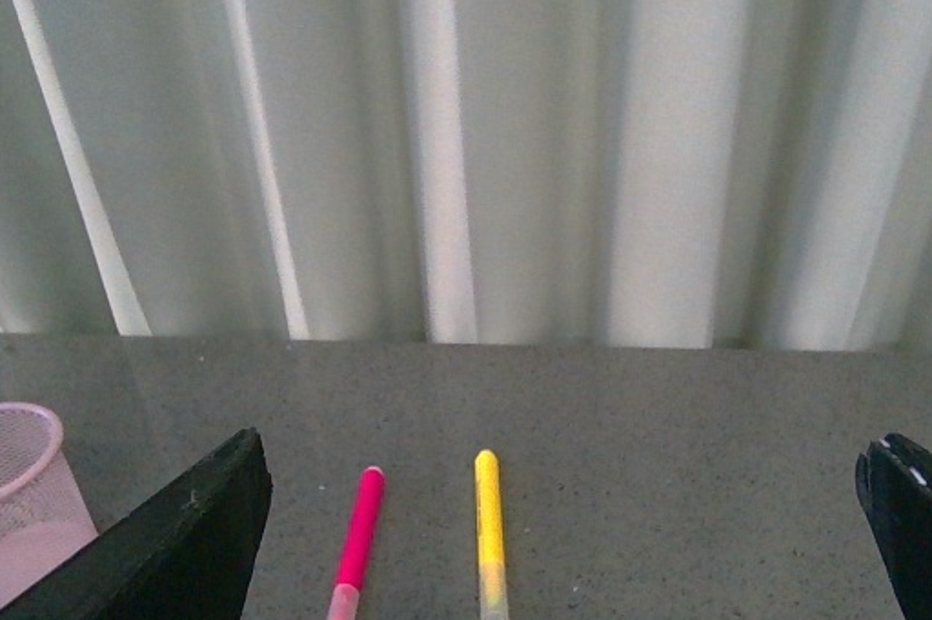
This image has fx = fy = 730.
Input: up or down in the cam view to aim at the pink pen seen at (354, 564)
Output: down
Input: Report the distance the pink pen seen at (354, 564) lies ahead of the fingertips along the gripper's heading. A rough figure will do. Spell it out.
Output: two hundred fourteen millimetres
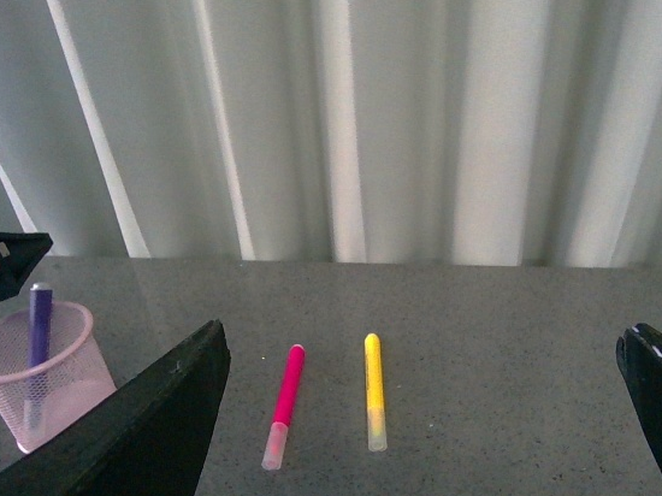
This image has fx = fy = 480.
Input: up or down in the cam view to aim at the pink pen seen at (284, 409)
Output: down
Input: Report the distance the pink pen seen at (284, 409) lies ahead of the fingertips along the gripper's heading. A rough figure will do. Spell it out.
Output: two hundred fourteen millimetres
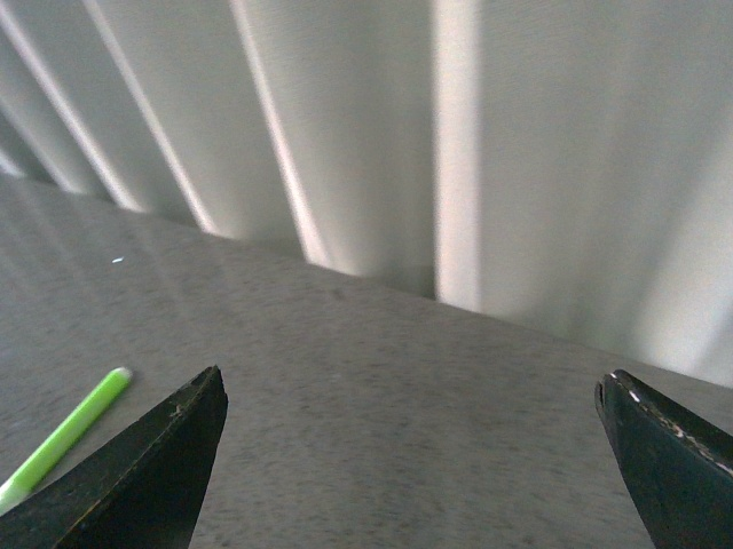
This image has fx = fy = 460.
Input: up or down in the cam view to aim at the green marker seen at (18, 486)
Output: down
Input: Report the distance the green marker seen at (18, 486) lies ahead of the fingertips along the gripper's heading. A rough figure will do. Spell it out.
Output: one hundred twenty-two millimetres
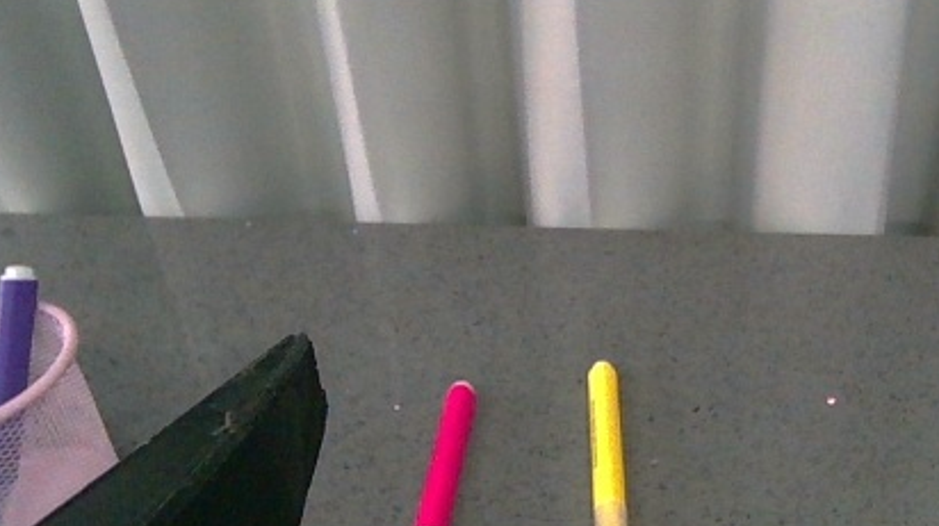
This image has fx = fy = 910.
Input: up or down in the cam view to aim at the pink pen seen at (450, 454)
Output: down
Input: Report the distance the pink pen seen at (450, 454) lies ahead of the fingertips along the gripper's heading. A rough figure will do. Spell it out.
Output: two hundred forty-six millimetres
